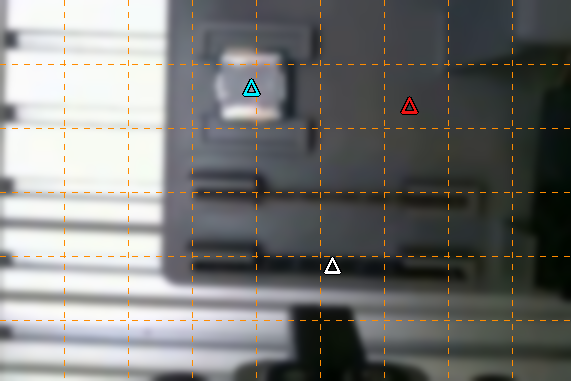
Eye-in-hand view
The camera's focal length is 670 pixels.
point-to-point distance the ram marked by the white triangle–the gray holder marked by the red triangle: 92 mm.
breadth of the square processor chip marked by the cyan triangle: 35 mm.
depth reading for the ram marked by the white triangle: 349 mm.
